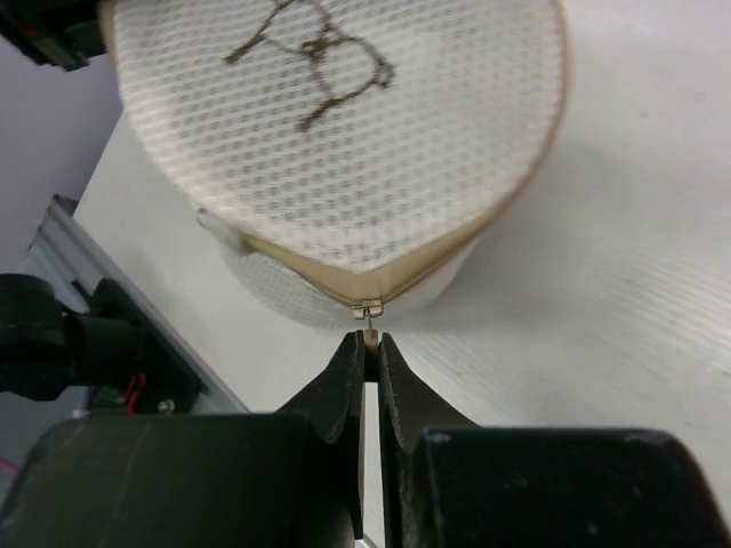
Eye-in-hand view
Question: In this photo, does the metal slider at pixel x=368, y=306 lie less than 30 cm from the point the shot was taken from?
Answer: Yes

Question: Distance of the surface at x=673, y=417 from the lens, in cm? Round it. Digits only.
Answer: 22

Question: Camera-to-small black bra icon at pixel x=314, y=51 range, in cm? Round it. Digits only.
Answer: 15

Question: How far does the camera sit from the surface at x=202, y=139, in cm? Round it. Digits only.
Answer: 14

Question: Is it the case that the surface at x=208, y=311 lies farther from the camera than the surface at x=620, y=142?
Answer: Yes

